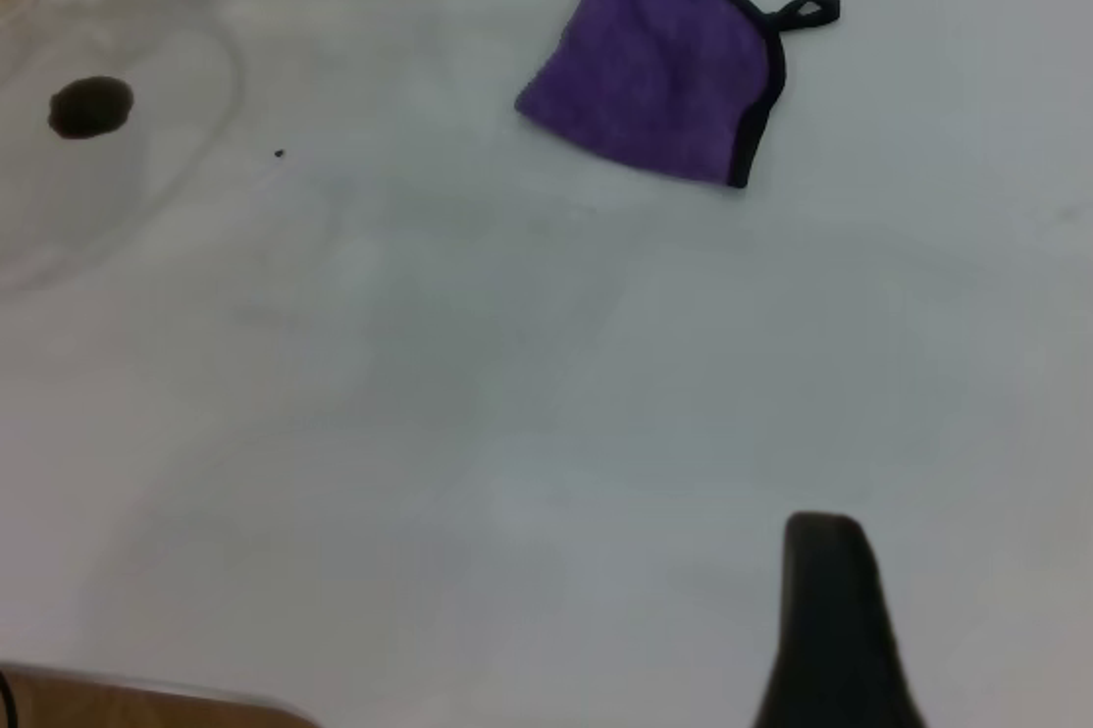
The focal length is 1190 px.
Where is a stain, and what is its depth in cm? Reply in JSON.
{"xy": [93, 106], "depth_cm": 59.1}
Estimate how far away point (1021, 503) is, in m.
0.491
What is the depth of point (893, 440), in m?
0.504
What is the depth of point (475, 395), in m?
0.512
